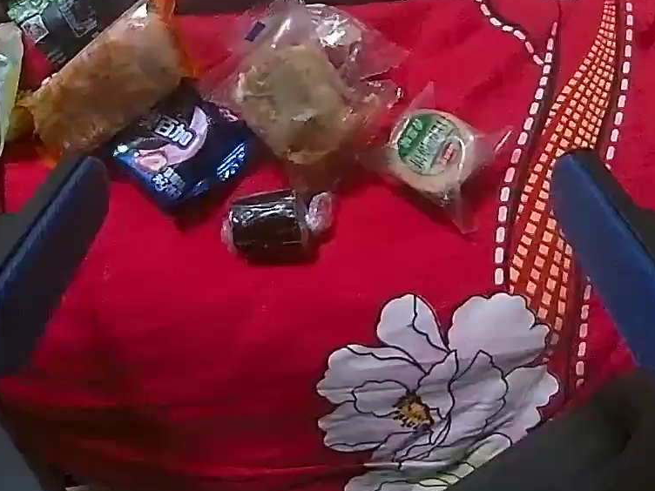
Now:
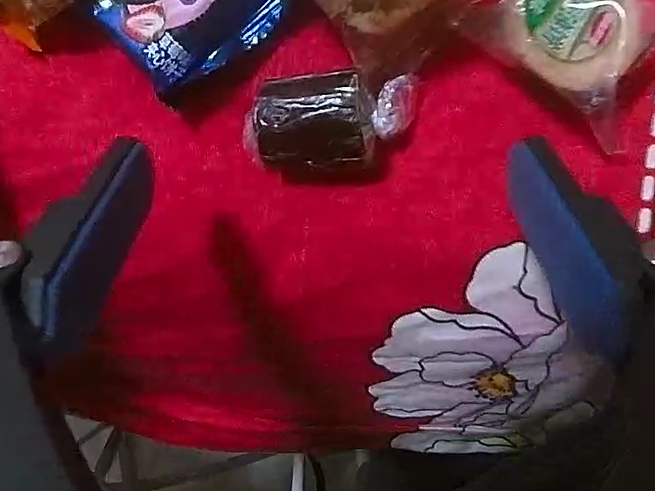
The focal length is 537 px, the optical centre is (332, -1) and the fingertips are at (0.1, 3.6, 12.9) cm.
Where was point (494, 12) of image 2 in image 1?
[381, 149]
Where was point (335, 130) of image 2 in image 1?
[282, 224]
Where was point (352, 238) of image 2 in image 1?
[296, 297]
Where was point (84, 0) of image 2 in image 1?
[107, 145]
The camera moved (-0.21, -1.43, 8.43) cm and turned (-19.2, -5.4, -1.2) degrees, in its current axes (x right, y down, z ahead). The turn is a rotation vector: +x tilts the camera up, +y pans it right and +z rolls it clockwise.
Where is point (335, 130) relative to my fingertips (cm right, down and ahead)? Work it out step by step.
In image 1: (282, 224)
Lens distortion: too large to triangulate
Depth ≈ 12.8 cm
Right of the camera = (x - centre x) · depth / focal length = (335 - 332) · 12.8 / 537 = 0.1 cm
Down from the camera = (y - centre y) · depth / focal length = (130 - (-1)) · 12.8 / 537 = 3.1 cm
Offset = (right, down, depth) - fingertips = (0.1, 3.1, 12.8) - (0.1, 3.6, 12.9) = (0.0, -0.5, -0.1) cm
Would the fingertips close on that exact spot? yes
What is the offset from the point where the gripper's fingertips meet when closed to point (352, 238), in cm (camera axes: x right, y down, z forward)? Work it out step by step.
In image 1: (296, 297)
Lens distortion: too large to triangulate
Depth ≈ 13.4 cm
Right of the camera ≈ 0.5 cm
Down from the camera ≈ 6.4 cm
Offset = (right, down, depth) - fingertips = (0.5, 6.4, 13.4) - (0.1, 3.6, 12.9) = (0.4, 2.8, 0.5) cm
Would the fingertips close on that exact spot? no
